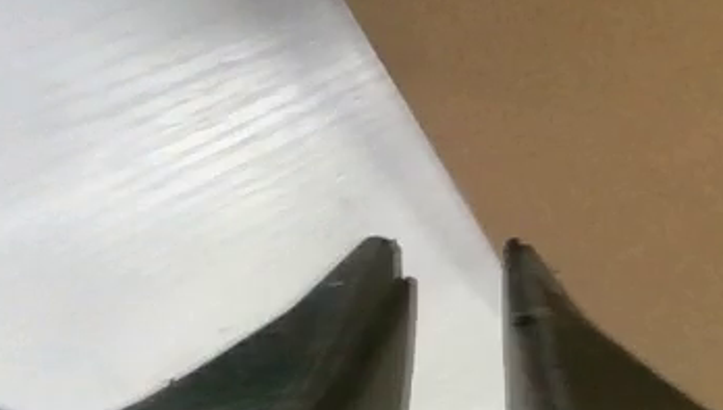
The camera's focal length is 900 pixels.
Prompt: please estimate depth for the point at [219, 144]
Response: It's 20.9 centimetres away.

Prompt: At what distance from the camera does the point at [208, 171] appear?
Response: 21.1 centimetres from the camera.

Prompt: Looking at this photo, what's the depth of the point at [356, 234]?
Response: I'd estimate 22.5 centimetres.

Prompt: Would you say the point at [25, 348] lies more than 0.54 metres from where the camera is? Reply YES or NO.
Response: NO

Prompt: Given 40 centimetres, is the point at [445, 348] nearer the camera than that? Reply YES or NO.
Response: YES

